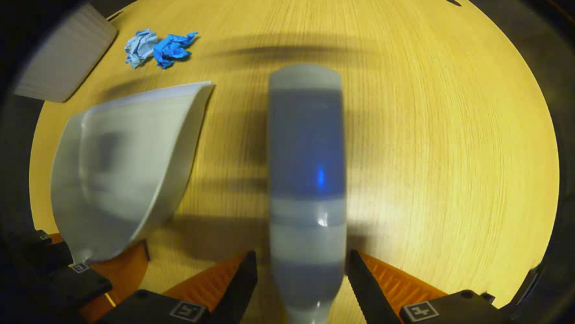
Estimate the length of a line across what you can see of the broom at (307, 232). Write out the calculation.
Real span ~ 4.2 cm
Edges: (269, 233), (345, 232)
Span in the image = sqrt((345 - 269)**2 + (233 - 232)**2) = 76 px
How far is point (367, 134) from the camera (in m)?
0.133
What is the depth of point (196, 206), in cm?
13.7
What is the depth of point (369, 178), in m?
0.133
